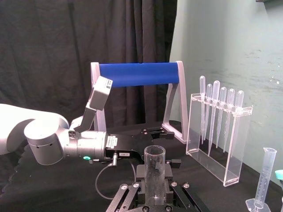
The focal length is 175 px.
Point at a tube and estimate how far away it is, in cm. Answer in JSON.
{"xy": [155, 177], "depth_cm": 14.2}
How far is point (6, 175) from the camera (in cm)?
104.1
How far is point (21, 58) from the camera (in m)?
1.047
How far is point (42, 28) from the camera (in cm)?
101.7
